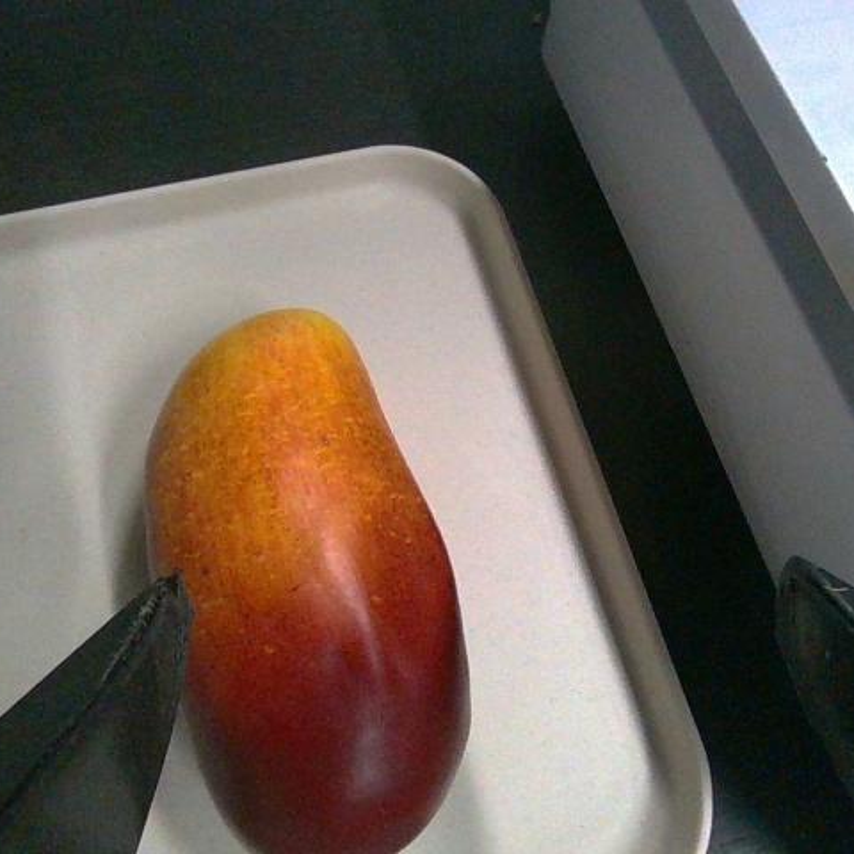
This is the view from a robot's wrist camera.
Which horizontal direction does the dark red mango at pixel (x=301, y=572) take toward the white scale at pixel (x=755, y=305) in this image, right or left?

right

Ignoring left and right, is the dark red mango at pixel (x=301, y=572) up or down from the white scale at pixel (x=755, y=305) in the picture?

down

Would the fingertips undershoot the white scale at pixel (x=755, y=305) if the gripper advanced 5.4 cm? (Y/N)

Y

